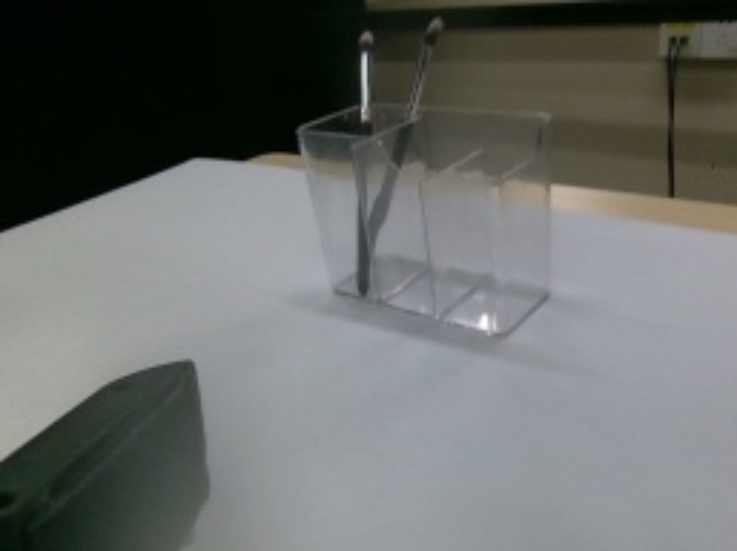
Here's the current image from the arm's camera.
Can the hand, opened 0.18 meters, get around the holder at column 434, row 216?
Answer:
Yes
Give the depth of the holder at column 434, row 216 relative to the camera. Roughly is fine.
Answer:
31 centimeters
